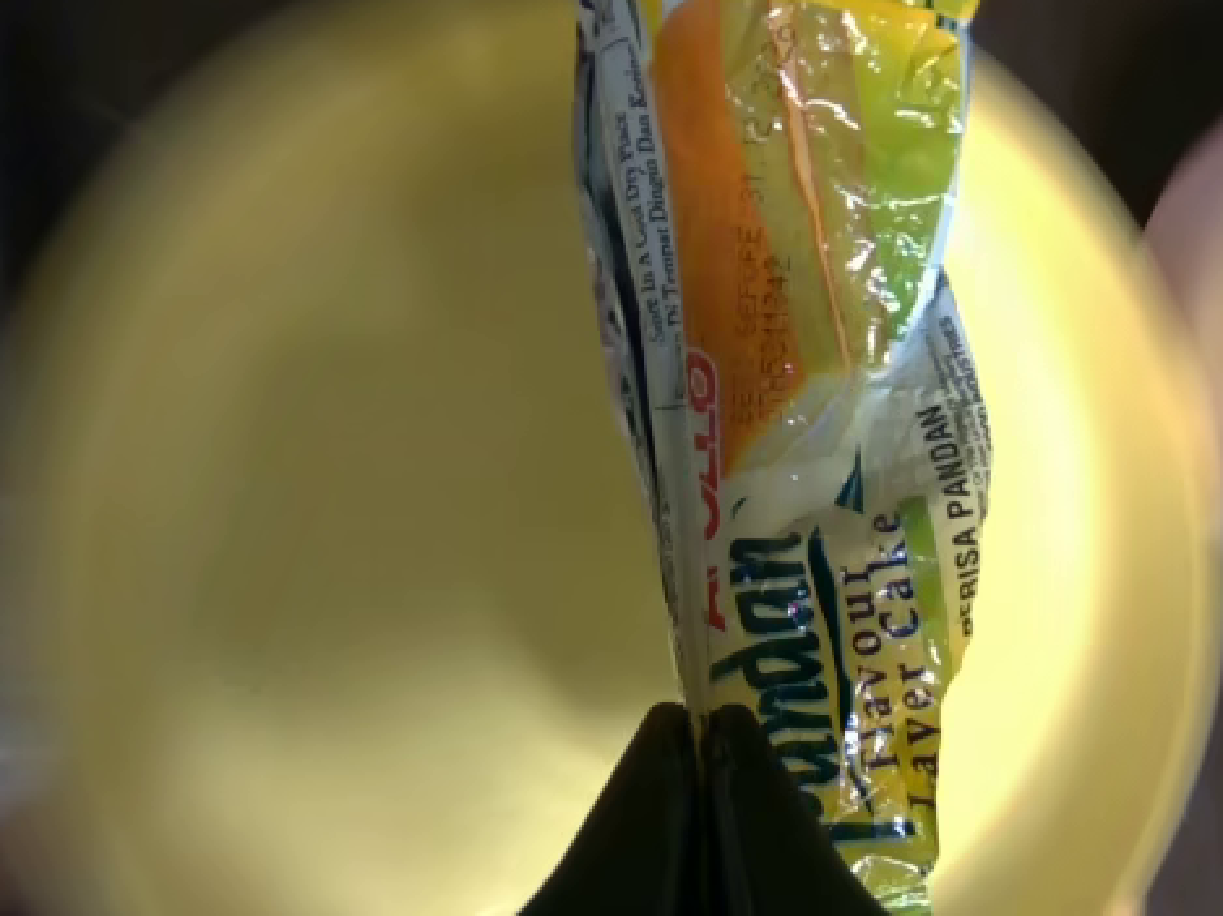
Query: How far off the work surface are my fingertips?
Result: 46 millimetres
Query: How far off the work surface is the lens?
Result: 141 millimetres
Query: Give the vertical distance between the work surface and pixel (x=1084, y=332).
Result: 15 millimetres
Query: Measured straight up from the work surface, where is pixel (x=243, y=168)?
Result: 0 millimetres
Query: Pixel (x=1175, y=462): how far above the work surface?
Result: 22 millimetres
